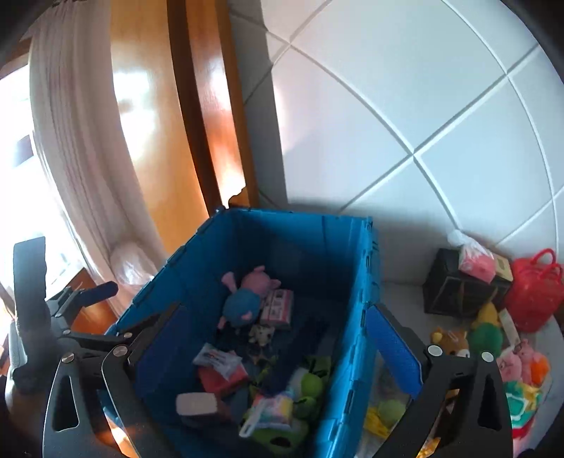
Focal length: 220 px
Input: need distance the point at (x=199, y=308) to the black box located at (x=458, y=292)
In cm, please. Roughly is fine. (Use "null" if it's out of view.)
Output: 70
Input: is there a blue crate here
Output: Yes
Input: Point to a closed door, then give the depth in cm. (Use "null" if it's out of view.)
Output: null
